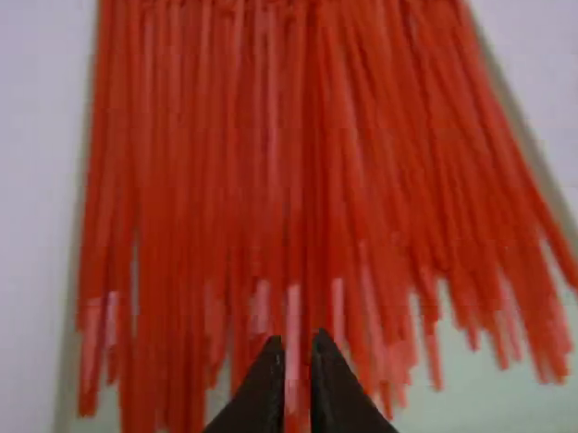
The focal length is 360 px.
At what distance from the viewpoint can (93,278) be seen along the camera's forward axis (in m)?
0.167

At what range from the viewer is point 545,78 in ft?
0.848

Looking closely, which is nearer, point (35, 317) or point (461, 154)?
point (35, 317)

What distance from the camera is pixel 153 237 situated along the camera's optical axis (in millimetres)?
176

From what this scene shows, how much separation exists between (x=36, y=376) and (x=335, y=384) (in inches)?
5.84

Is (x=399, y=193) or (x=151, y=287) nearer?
(x=151, y=287)

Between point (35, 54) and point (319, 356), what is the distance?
0.252 meters

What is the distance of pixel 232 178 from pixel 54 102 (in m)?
0.115

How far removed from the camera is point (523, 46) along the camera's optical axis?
0.889 feet

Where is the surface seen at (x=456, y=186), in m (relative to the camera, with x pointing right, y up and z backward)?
(0.096, 0.017, -0.203)

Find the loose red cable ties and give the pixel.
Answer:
(300, 179)

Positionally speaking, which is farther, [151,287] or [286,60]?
[286,60]

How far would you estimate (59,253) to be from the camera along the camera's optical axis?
0.567ft

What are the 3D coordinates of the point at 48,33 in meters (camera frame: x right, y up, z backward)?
(-0.151, 0.115, -0.230)

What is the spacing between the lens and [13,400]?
0.486 ft

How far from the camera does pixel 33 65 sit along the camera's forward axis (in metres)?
0.218

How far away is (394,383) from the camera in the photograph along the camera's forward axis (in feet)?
0.532
